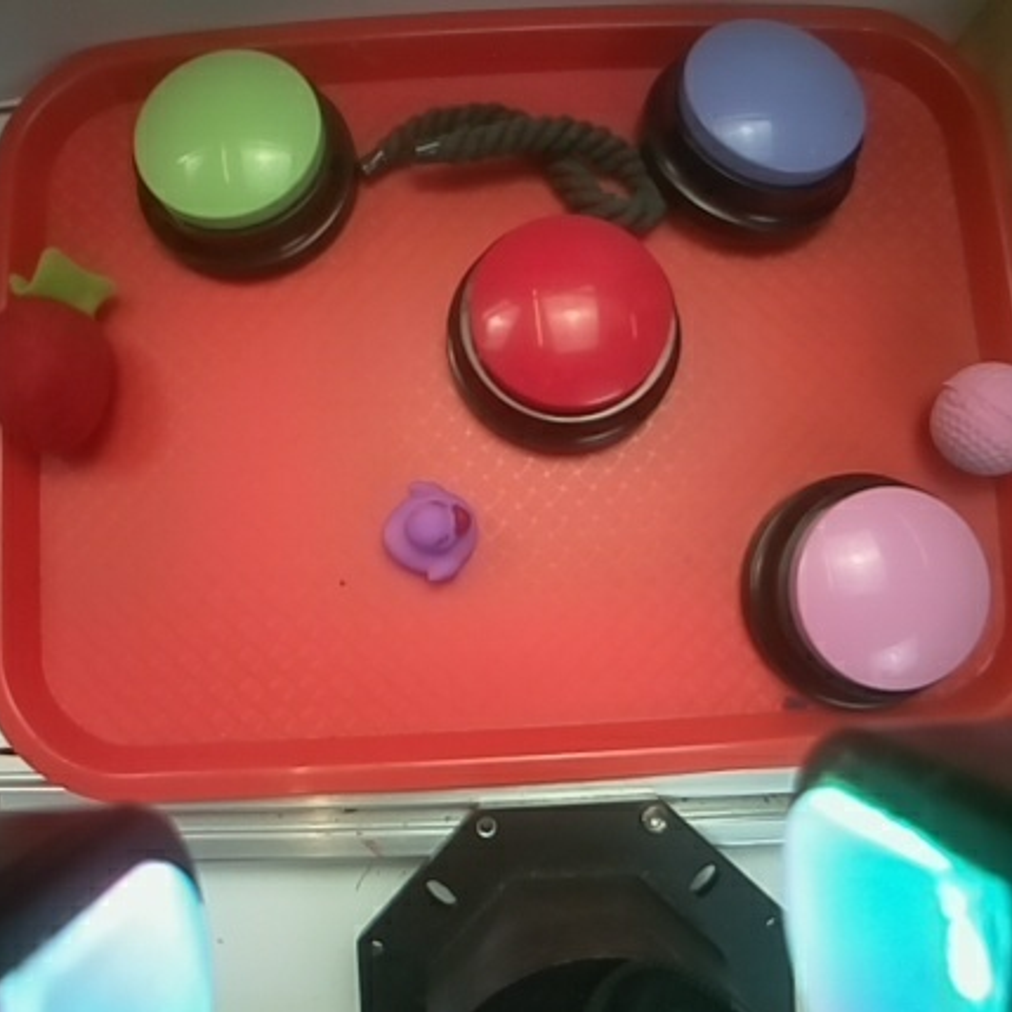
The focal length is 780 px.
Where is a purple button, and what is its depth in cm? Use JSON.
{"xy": [770, 109], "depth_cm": 26.4}
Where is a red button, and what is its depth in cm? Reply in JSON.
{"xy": [567, 317], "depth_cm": 26.0}
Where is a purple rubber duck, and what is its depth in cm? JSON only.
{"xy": [430, 531], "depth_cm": 26.8}
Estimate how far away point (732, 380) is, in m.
0.30
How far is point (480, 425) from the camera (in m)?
0.29
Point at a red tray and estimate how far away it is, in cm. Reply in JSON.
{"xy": [260, 687], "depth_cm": 28.4}
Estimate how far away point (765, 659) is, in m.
0.29
